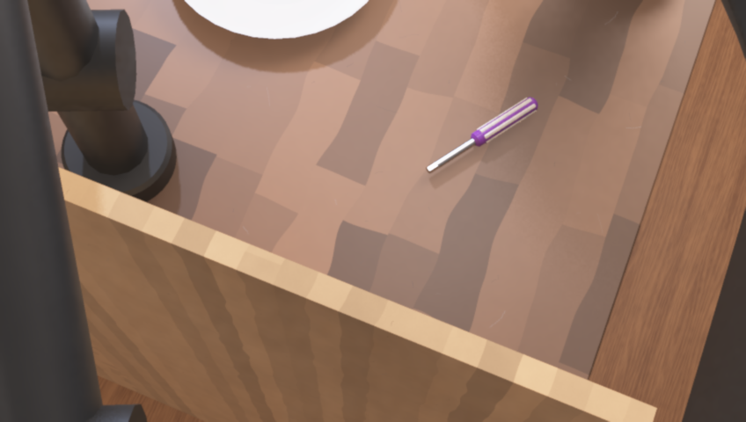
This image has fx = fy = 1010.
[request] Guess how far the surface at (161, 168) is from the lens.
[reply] 37.2 inches
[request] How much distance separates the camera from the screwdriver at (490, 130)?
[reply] 38.8 inches
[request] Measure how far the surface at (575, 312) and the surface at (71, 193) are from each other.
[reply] 18.7 inches
